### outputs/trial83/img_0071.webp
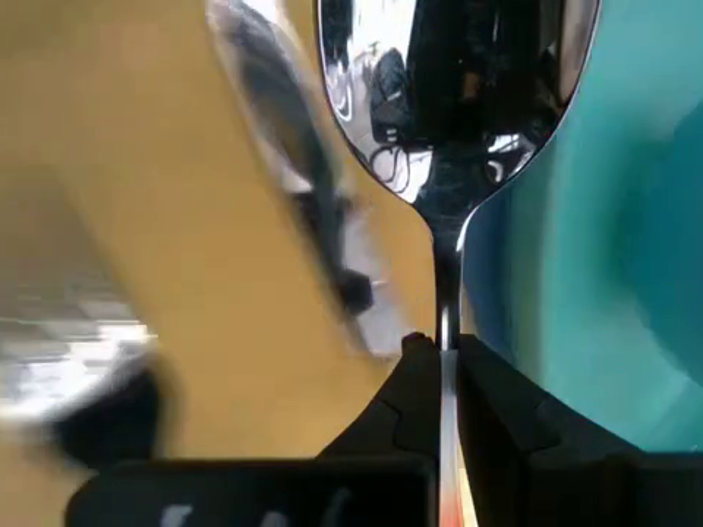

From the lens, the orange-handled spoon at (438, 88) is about 83 mm away.
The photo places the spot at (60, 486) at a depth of 89 mm.
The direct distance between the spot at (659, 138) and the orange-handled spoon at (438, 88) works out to 144 mm.
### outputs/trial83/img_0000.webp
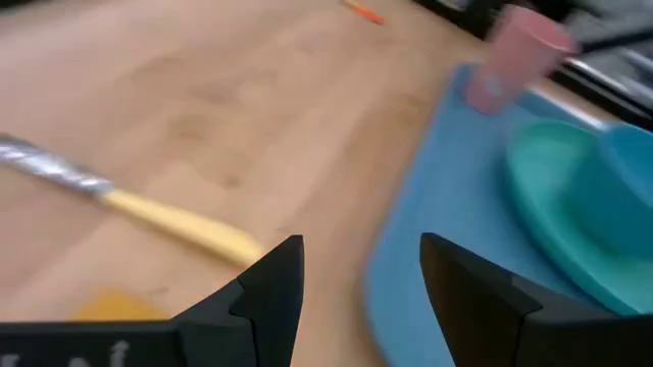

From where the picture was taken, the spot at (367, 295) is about 223 mm away.
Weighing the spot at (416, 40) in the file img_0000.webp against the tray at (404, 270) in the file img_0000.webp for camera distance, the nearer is the tray at (404, 270) in the file img_0000.webp.
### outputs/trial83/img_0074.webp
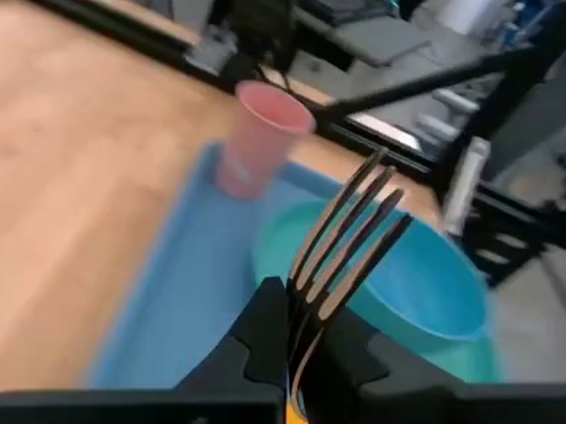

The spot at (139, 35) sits 629 mm from the camera.
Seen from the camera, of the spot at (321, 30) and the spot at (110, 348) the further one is the spot at (321, 30).
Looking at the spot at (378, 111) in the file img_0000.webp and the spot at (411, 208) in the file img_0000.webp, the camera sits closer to the spot at (411, 208) in the file img_0000.webp.
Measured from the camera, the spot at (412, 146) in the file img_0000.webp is 343 mm away.
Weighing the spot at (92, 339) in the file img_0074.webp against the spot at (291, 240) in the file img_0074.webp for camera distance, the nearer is the spot at (92, 339) in the file img_0074.webp.
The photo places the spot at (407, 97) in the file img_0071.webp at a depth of 84 mm.
